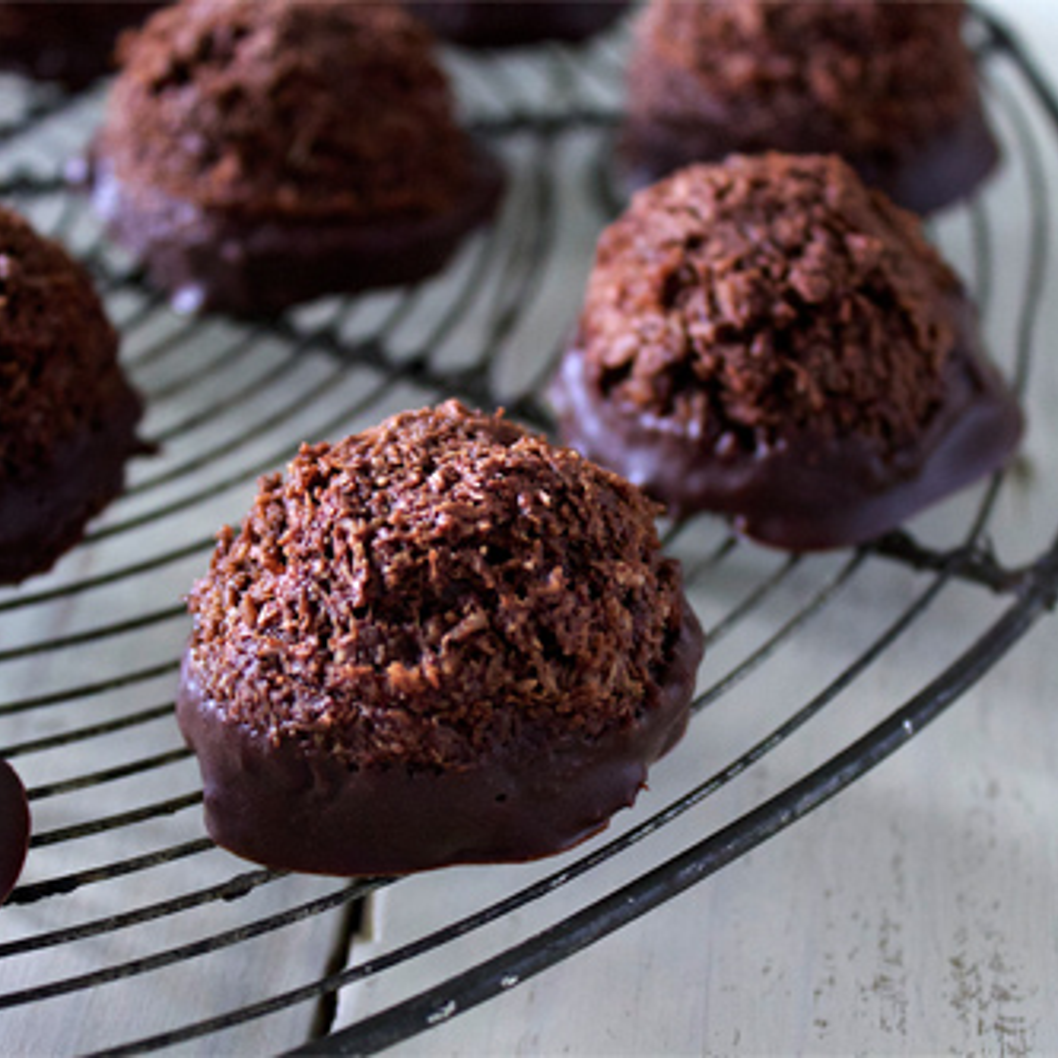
the chocolate macaroon at <433, 652>, width
=> 4.8 centimeters
Depth estimate for the chocolate macaroon at <433, 652>, please.
=> 21.0 centimeters
